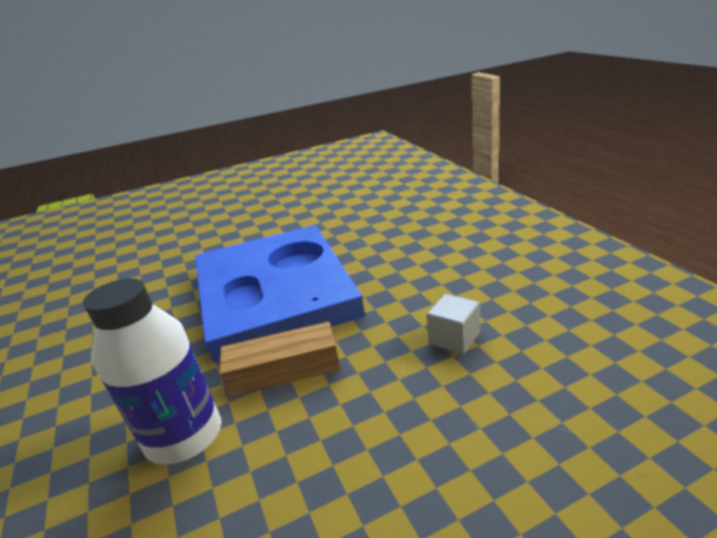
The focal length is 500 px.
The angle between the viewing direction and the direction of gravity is 61°.
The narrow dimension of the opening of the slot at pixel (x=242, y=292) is 31 mm.
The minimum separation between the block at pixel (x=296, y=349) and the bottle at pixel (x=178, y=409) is 12 mm.
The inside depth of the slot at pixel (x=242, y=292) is 10 mm.
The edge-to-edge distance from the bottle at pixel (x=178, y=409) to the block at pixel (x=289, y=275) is 44 mm.
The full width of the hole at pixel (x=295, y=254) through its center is 53 mm.
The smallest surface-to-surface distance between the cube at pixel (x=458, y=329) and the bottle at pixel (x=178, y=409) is 153 mm.
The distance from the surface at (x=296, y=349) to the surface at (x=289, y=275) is 111 mm.
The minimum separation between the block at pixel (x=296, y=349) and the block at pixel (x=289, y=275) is 15 mm.
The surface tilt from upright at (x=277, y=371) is 0°.
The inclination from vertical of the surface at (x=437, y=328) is 0°.
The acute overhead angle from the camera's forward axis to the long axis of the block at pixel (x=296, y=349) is 83°.
